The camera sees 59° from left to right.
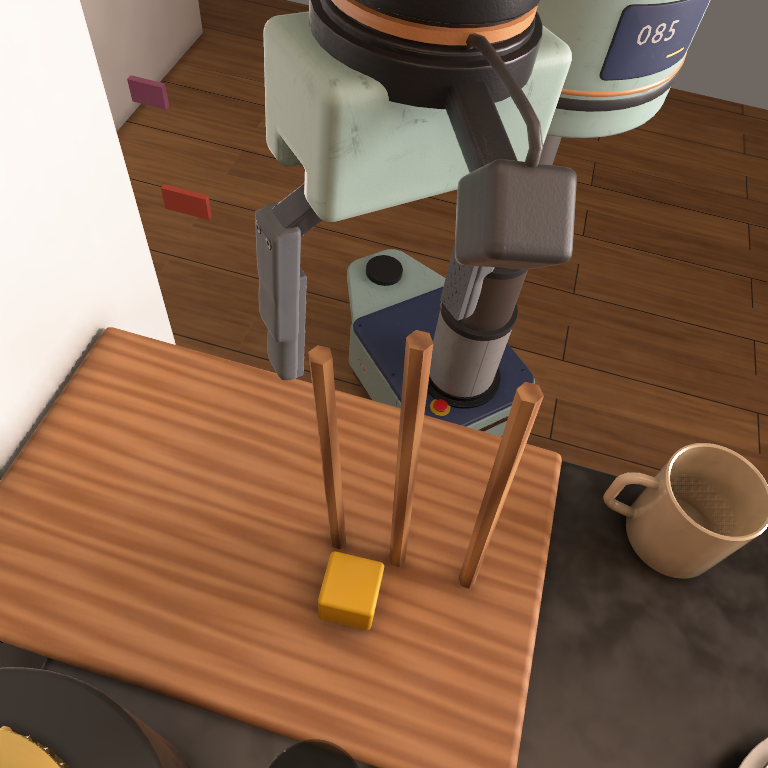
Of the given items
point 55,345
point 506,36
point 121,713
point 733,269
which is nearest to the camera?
point 506,36

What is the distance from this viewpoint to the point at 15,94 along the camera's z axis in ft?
1.866

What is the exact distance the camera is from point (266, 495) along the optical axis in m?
0.692

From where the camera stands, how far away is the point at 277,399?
0.759 meters

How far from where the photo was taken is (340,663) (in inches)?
23.86

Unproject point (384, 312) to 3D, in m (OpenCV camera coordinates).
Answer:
(0.001, -0.182, 1.731)

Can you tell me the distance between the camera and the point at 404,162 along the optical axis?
0.210 meters

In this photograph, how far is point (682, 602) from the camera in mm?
682

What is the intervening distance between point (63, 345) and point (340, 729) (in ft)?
1.590

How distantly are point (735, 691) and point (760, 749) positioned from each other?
6.4cm

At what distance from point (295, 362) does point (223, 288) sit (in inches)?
72.47

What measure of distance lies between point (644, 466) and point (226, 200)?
5.077 ft

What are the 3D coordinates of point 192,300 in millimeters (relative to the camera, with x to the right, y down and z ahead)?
(-567, -247, 2014)

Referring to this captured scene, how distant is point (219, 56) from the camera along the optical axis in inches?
108.37

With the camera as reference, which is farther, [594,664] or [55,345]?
[55,345]

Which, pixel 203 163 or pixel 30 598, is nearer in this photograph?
pixel 30 598

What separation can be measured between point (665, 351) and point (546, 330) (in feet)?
1.187

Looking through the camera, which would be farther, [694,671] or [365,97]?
[694,671]

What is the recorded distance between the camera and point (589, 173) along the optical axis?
8.235 feet

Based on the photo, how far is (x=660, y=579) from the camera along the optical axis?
694 mm

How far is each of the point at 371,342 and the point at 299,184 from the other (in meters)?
0.931

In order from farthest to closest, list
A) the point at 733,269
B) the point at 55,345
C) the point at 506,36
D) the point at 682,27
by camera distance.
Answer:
the point at 733,269, the point at 682,27, the point at 55,345, the point at 506,36

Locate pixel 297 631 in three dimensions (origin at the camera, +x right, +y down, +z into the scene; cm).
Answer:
(-7.9, 22.5, 61.9)
